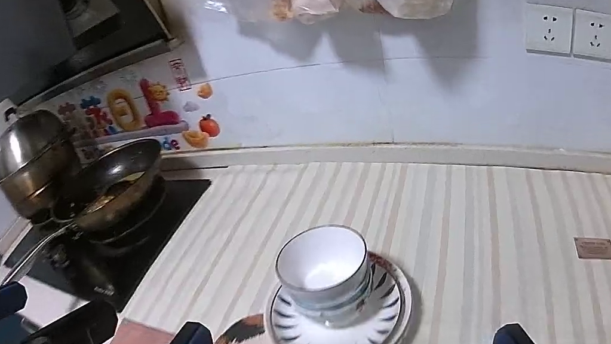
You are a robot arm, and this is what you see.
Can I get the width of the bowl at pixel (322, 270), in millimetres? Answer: approx. 116 mm
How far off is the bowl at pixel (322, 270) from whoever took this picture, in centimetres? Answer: approx. 49.8 cm
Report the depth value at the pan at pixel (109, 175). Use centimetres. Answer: approx. 81.7 cm
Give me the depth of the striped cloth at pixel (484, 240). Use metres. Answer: approx. 0.610 m
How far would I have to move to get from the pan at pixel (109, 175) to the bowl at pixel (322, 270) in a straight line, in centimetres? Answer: approx. 70.7 cm
